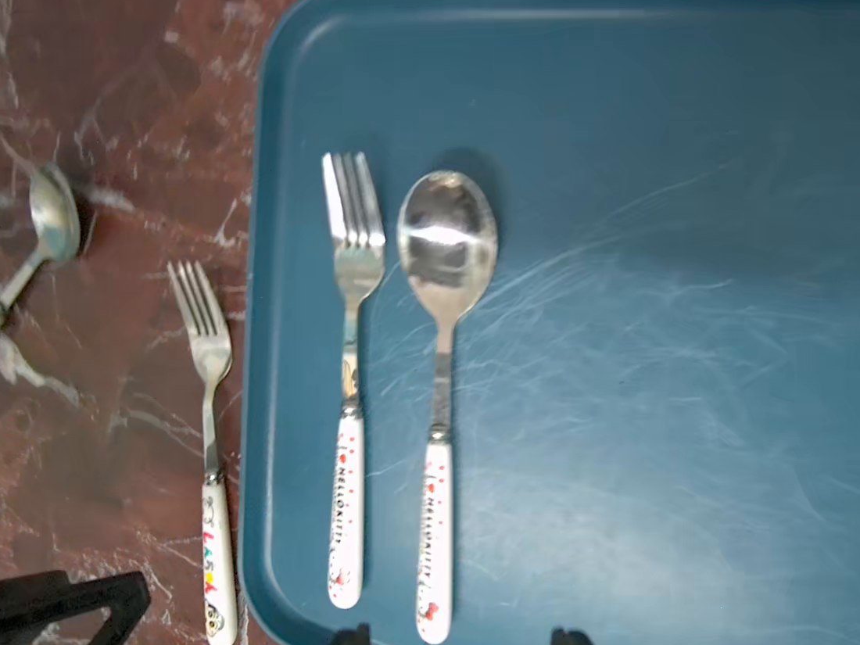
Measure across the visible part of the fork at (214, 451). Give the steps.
Real span ≈ 17.5 cm
Opposite edges: (195, 265), (234, 639)
Apparent span = √((234 − 195)² + (639 − 265)²) = 376 px
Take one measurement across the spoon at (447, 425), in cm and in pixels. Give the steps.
Real span ≈ 17.2 cm
Opposite edges: (447, 171), (447, 635)
Apparent span = 635 − 171 = 464 px
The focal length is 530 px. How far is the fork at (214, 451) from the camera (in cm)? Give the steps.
Depth = focal length × real span ÷ apparent span = 530 × 17.5 ÷ 376 = 24.7 cm
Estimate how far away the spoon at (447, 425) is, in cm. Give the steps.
Depth = focal length × real span ÷ apparent span = 530 × 17.2 ÷ 464 = 19.6 cm
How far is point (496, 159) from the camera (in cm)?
19.9
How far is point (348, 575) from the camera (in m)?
0.228
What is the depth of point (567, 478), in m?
0.204
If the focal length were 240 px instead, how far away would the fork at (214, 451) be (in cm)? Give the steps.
Depth = focal length × real span ÷ apparent span = 240 × 17.5 ÷ 376 = 11.2 cm
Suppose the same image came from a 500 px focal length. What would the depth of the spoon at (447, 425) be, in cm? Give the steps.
Depth = focal length × real span ÷ apparent span = 500 × 17.2 ÷ 464 = 18.5 cm
